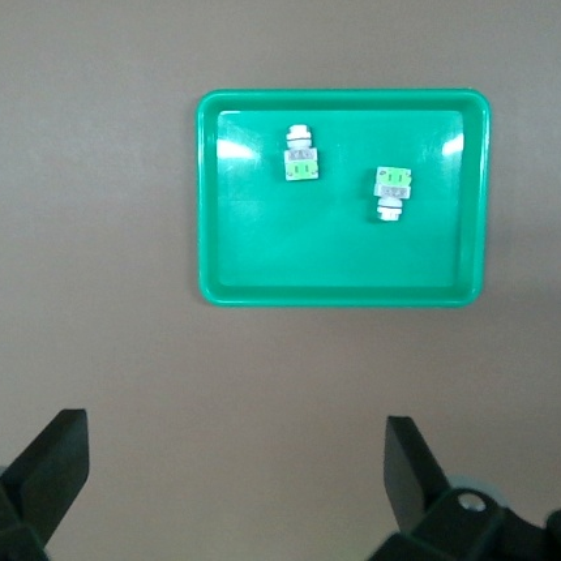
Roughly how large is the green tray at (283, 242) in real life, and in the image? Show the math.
Physical span ≈ 33.7 cm
Edges: (198, 197), (485, 197)
Span in pixels = 485 - 198 = 287 px
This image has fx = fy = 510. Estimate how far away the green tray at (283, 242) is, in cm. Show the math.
Depth = focal length × physical span / span in pixels = 510 × 33.7 / 287 = 59.9 cm
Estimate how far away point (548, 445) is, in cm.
65.0
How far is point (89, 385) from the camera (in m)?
0.649
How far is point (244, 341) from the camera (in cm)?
63.8
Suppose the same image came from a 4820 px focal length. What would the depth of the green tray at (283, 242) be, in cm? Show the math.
Depth = focal length × physical span / span in pixels = 4820 × 33.7 / 287 = 566.0 cm
